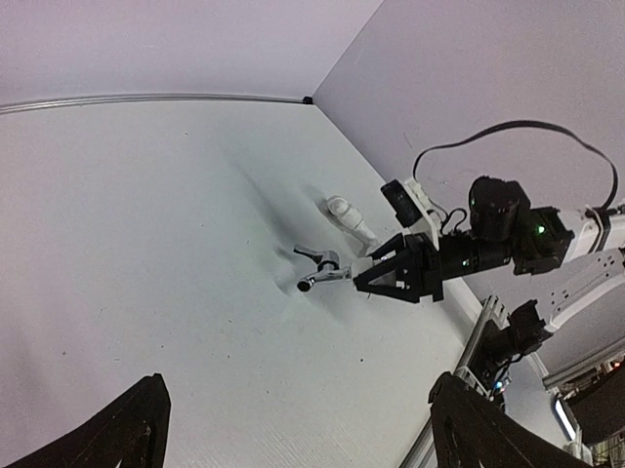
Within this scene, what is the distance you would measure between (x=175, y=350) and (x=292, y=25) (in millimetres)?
678

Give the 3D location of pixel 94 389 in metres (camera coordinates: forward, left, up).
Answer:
(0.239, 0.193, -0.148)

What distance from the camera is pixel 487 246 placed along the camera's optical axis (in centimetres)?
36.5

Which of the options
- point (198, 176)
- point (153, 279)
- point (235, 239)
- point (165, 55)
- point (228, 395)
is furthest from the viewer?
point (165, 55)

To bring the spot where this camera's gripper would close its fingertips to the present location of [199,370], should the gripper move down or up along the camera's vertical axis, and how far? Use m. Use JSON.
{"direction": "down", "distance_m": 0.095}

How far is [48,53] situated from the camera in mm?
357

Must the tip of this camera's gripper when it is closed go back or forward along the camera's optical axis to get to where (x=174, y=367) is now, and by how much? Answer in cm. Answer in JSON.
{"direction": "forward", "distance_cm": 20.4}

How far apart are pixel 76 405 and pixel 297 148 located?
0.599 m

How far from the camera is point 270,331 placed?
388mm

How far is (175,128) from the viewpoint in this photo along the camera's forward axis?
0.518m

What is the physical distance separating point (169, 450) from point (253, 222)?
327 millimetres

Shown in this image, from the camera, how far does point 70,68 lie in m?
0.408

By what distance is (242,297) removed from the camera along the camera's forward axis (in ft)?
1.300

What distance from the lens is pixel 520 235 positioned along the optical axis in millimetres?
345

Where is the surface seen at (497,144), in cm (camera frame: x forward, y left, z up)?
(65.9, -44.3, 19.2)

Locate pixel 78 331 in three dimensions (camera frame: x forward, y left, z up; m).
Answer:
(0.262, 0.220, -0.100)

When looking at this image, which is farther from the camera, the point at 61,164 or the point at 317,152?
the point at 317,152

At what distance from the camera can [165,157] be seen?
468 mm

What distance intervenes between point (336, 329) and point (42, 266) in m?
0.376

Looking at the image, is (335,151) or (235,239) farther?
(335,151)

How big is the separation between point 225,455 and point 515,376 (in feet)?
2.176

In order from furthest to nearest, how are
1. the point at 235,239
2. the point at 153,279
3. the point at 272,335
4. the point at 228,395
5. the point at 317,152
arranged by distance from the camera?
the point at 317,152, the point at 235,239, the point at 272,335, the point at 153,279, the point at 228,395

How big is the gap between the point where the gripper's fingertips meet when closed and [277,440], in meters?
0.272

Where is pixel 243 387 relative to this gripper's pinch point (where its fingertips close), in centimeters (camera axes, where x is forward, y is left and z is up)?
(23.0, 6.5, -11.8)

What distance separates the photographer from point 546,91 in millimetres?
551

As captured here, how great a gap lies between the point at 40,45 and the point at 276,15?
18.11 inches

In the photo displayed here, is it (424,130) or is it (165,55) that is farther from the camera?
(424,130)
